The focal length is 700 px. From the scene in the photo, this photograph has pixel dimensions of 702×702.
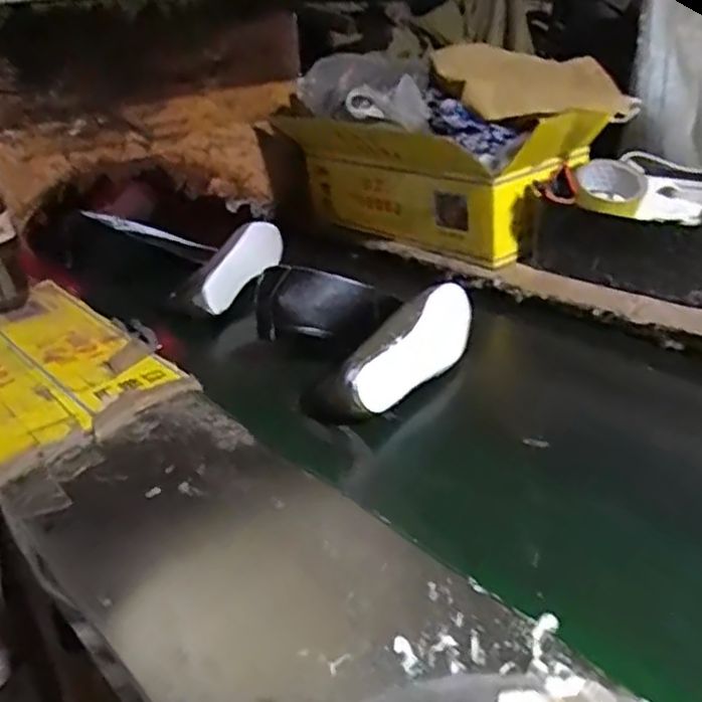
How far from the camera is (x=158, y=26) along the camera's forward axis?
31.97 inches

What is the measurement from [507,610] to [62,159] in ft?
2.980

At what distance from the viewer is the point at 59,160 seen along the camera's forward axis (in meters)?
1.044

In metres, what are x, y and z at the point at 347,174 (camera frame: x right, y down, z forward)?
(-0.006, -0.295, 1.168)

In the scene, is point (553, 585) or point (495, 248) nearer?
point (553, 585)

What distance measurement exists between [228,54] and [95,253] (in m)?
0.395

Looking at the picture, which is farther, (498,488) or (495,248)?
(495,248)

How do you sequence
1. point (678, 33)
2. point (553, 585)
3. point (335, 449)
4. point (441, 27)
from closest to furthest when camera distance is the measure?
point (553, 585) → point (335, 449) → point (678, 33) → point (441, 27)

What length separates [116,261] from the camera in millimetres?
1206

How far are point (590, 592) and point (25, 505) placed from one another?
1.536 feet

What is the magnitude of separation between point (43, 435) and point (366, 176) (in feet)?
2.176

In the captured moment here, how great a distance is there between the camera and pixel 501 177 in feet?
3.108

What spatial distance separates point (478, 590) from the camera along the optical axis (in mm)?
503

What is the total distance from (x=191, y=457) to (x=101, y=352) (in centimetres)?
25.5

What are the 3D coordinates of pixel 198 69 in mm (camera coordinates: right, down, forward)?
(-234, -431, 1072)

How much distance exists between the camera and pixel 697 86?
1.590 m

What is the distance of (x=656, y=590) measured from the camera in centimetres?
52.4

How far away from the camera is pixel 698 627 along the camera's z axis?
49.9 cm

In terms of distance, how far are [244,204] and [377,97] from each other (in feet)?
1.118

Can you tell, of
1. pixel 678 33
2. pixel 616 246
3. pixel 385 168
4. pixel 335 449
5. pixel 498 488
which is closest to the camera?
pixel 498 488

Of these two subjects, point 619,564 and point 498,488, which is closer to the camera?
point 619,564

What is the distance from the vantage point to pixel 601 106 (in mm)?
951

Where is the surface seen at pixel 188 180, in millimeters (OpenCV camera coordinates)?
(-271, -285, 1166)
